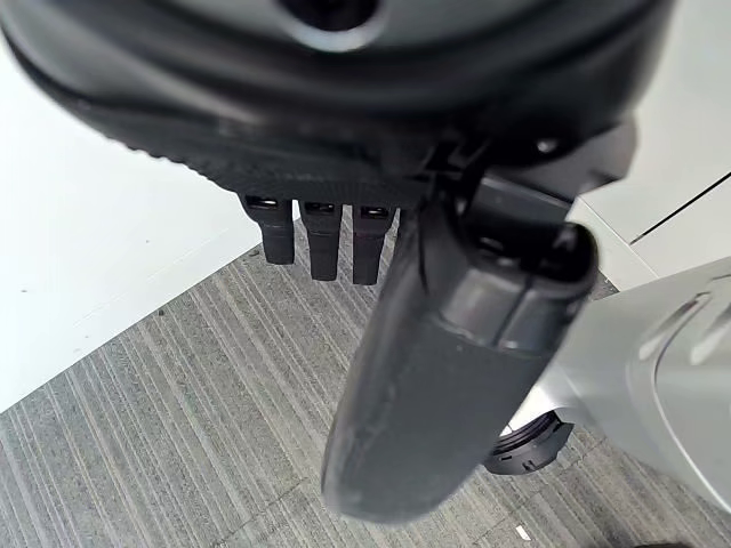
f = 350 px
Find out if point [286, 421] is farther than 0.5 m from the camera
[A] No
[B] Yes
[B] Yes
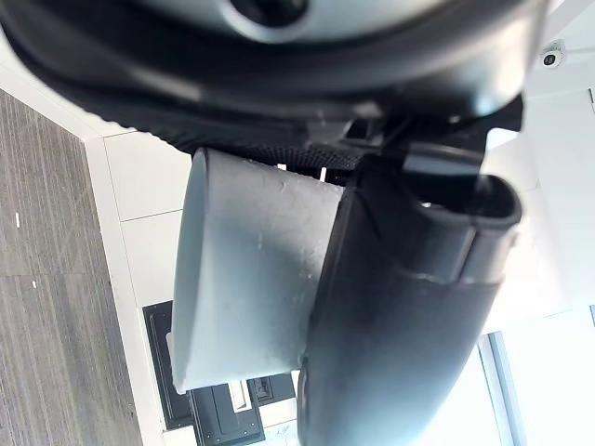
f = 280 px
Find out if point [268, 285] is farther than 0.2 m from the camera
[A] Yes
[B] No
[B] No
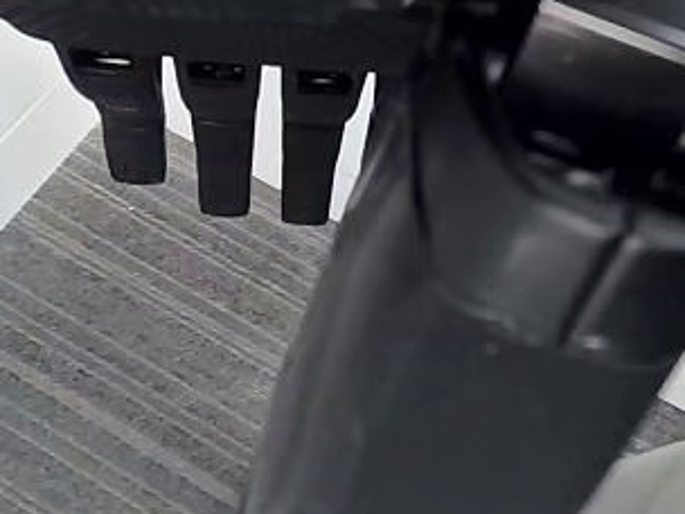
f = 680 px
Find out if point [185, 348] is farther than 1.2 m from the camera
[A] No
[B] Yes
[A] No
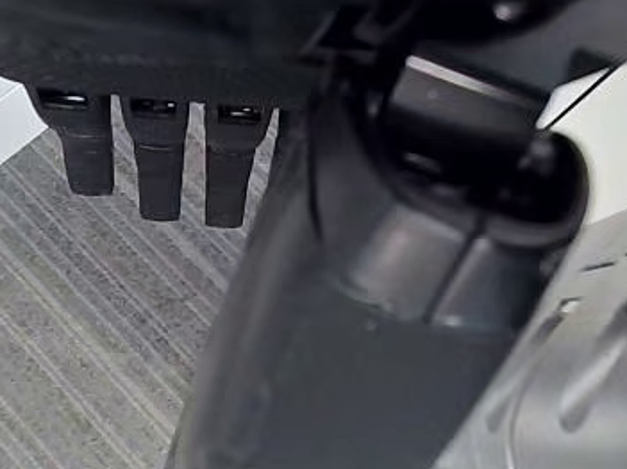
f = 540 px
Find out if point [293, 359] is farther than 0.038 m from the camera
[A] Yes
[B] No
[A] Yes
